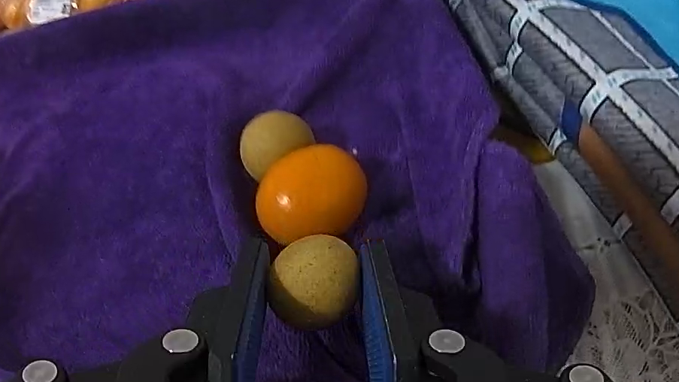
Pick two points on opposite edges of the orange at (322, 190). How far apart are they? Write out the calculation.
Actual size ~ 3.5 cm
Endpoints: (255, 202), (366, 183)
Size in the image = sqrt((366 - 255)**2 + (202 - 183)**2) = 113 px
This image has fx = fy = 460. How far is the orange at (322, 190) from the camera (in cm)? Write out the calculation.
Distance = focal length * actual size / size in the image = 460 * 3.5 / 113 = 14.2 cm
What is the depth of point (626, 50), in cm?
14.1
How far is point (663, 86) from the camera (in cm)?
12.9
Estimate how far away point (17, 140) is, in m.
0.222
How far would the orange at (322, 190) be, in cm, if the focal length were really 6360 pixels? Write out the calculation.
Distance = focal length * actual size / size in the image = 6360 * 3.5 / 113 = 197.0 cm
